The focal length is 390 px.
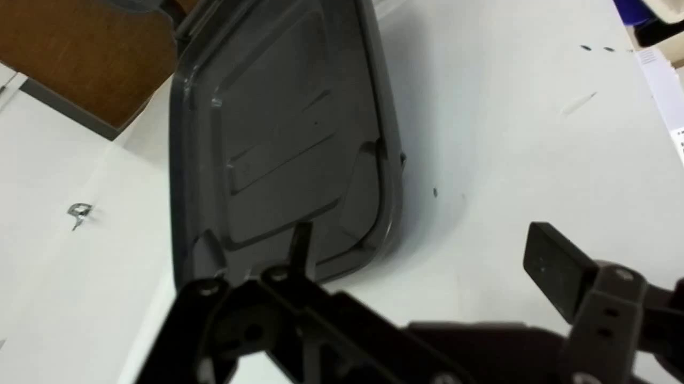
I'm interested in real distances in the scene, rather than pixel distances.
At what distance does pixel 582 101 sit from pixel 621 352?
0.33 m

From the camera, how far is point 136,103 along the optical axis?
8.784 feet

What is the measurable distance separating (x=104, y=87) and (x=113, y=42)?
40.0 centimetres

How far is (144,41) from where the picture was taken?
7.542ft

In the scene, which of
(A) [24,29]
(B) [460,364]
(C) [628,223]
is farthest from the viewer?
(A) [24,29]

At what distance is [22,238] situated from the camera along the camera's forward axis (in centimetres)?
224.0

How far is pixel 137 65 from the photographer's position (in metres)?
2.44

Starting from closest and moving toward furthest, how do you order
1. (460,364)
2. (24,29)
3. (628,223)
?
1. (460,364)
2. (628,223)
3. (24,29)

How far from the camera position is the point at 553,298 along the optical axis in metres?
0.14

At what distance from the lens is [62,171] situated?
2.54 metres

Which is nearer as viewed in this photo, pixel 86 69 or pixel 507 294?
pixel 507 294

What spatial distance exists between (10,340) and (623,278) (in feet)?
6.67

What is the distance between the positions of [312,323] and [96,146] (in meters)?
3.19

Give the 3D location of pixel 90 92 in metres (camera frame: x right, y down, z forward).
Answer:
(-1.707, -0.675, 2.628)

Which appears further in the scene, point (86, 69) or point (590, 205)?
point (86, 69)

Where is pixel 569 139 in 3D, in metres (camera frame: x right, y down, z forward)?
(0.193, -0.046, 0.337)

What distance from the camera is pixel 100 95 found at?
2.65m

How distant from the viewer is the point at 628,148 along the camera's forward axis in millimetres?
301

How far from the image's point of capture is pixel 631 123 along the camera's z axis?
30.9 cm

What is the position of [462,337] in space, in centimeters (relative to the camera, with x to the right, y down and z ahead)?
(2.8, 3.4, 9.2)

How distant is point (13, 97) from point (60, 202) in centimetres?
73.5

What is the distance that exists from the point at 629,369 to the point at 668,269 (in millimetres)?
232
